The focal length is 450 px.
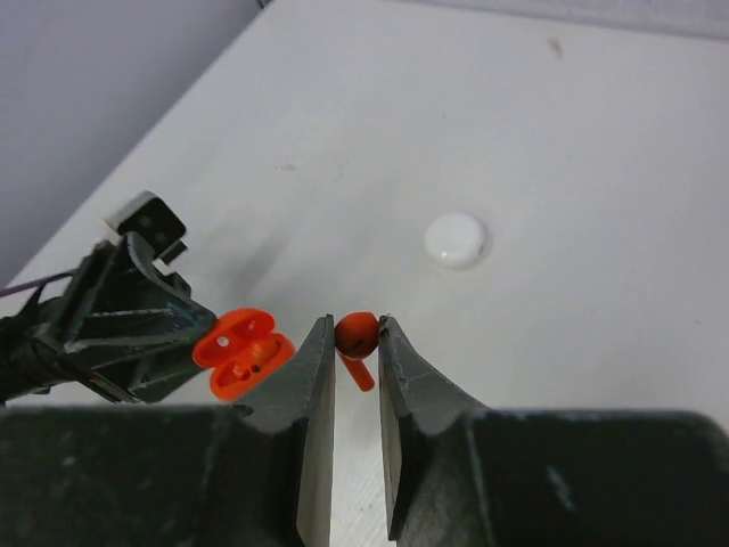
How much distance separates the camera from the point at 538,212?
1.172ft

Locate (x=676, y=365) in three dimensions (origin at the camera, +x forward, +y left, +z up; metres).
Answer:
(0.276, -0.196, -0.057)

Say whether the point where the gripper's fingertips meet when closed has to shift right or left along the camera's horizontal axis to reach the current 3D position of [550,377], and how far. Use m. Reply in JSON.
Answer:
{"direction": "right", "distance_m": 0.127}

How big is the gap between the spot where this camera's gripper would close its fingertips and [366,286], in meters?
0.232

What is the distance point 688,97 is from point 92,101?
2.236 feet

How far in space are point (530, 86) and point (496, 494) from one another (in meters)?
0.458

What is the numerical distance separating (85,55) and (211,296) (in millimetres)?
392

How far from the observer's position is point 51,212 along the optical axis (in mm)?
617

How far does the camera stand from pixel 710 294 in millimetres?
287

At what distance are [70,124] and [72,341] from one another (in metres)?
0.483

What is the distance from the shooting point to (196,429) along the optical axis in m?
0.034

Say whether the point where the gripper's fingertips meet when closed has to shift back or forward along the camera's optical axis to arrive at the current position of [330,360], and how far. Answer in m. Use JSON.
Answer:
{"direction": "back", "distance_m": 0.047}

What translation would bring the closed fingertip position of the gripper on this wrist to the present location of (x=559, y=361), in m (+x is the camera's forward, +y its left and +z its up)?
(0.151, -0.135, -0.042)

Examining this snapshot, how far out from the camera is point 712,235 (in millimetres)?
303

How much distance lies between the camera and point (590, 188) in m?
0.351

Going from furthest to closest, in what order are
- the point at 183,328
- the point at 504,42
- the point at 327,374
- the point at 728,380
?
the point at 504,42 > the point at 728,380 > the point at 183,328 > the point at 327,374

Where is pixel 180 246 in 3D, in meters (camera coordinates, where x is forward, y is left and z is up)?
(0.365, 0.151, 0.023)

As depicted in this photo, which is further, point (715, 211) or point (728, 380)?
point (715, 211)

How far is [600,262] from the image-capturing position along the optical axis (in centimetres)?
32.1

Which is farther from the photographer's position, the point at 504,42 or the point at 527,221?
the point at 504,42

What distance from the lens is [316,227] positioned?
0.432 m

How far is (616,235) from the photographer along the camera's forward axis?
327 mm

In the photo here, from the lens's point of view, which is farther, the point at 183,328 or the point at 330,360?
the point at 183,328

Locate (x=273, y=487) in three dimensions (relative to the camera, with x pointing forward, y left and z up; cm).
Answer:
(5.5, 1.1, -2.6)

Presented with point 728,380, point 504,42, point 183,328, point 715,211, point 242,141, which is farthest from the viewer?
point 242,141

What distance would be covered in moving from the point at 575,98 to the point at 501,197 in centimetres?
12.0

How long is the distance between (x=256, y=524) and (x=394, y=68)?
0.521 metres
